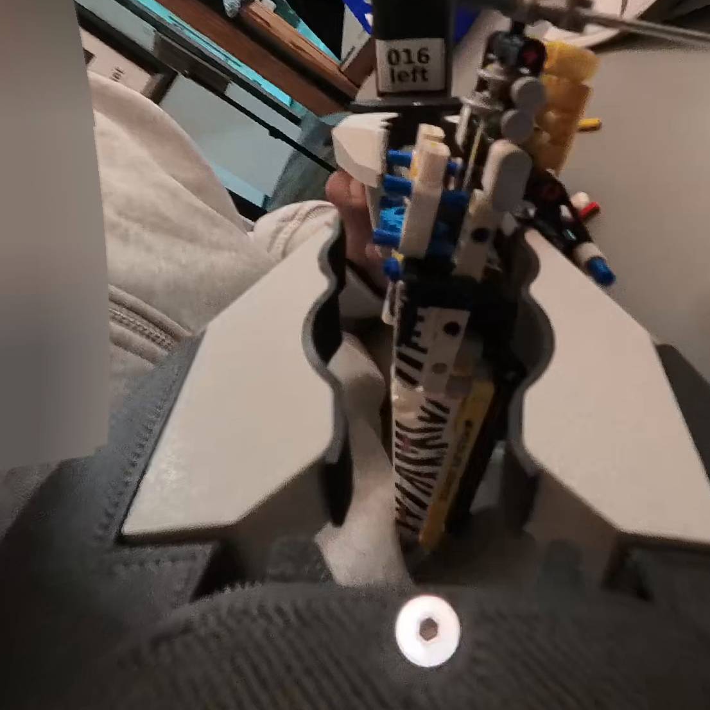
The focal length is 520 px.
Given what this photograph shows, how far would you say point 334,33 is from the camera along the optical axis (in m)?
2.100

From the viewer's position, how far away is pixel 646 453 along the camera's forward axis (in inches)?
2.74

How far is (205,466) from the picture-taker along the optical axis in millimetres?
77

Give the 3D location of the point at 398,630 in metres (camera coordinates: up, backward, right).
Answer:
(-0.026, -0.055, 0.005)

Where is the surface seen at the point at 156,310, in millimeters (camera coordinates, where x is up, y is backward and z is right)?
(24, -253, -87)

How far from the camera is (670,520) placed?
0.062m

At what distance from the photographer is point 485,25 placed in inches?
18.12

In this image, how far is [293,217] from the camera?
1.188 feet

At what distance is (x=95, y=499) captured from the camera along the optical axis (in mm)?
75

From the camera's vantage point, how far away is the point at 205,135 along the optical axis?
14.945 feet

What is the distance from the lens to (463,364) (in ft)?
0.494

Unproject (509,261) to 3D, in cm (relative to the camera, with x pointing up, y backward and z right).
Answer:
(2.4, -12.5, 4.0)
